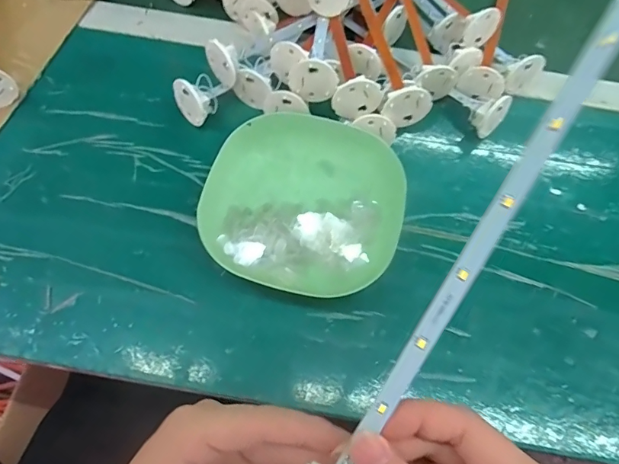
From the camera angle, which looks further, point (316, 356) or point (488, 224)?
point (316, 356)

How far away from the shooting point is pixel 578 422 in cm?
28.5

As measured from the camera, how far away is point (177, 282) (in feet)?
1.022

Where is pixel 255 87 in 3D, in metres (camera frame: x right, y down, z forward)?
(-0.045, -0.121, 0.357)

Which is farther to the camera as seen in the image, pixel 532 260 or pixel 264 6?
pixel 264 6

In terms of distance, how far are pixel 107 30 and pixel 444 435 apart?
0.448m

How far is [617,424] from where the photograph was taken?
11.21 inches

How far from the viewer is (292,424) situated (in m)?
0.204

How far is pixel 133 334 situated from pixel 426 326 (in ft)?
0.678

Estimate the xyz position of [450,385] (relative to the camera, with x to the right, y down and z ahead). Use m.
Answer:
(0.095, 0.104, 0.289)

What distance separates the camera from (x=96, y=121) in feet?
1.195

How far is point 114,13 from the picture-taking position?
0.425 m

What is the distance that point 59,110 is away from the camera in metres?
0.365

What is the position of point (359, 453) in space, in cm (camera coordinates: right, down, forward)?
(2.1, 9.2, 17.8)

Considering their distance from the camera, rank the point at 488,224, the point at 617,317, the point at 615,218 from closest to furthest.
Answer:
1. the point at 488,224
2. the point at 617,317
3. the point at 615,218

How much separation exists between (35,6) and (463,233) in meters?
0.452

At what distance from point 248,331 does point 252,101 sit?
19.9cm

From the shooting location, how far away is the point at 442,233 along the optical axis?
1.111 feet

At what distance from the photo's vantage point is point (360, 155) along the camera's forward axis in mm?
340

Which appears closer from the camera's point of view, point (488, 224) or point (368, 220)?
point (488, 224)

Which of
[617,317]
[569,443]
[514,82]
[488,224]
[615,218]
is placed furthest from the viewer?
[514,82]

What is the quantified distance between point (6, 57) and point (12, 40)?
28 millimetres

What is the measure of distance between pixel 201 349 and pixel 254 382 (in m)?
0.042
